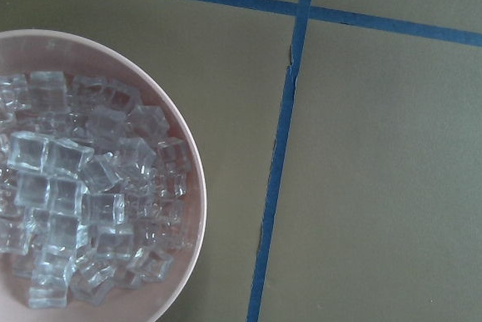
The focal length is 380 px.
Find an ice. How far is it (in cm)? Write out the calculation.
Pixel: (47, 88)
Opposite edges: (47, 70), (48, 111)
Span in pixels = sqrt((48 - 47)^2 + (111 - 70)^2) = 41 px
Real span ≈ 2.8 cm
Distance = focal length * real span / span in pixels = 380 * 2.8 / 41 = 26.0 cm
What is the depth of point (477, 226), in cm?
33.4
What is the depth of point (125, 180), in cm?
27.7
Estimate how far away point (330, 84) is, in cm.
32.1
